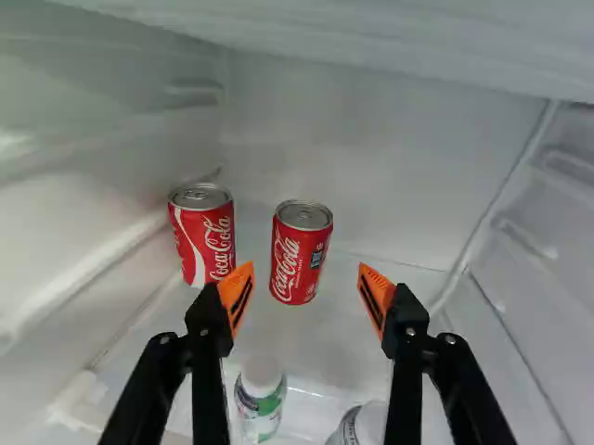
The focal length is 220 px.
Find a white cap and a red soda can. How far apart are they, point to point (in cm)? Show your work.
White cap: at (262, 375), depth: about 21.6 cm
Red soda can: at (301, 253), depth: about 20.8 cm
Difference in the image plane: about 12.6 cm
Depth difference = 21.6 - 20.8 = 0.8 cm
Total distance = sqrt(difference in the image plane^2 + depth difference^2) = sqrt(12.6^2 + 0.8^2) = 12.6 cm
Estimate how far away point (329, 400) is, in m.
0.34
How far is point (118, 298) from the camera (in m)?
0.18
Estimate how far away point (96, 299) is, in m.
0.16
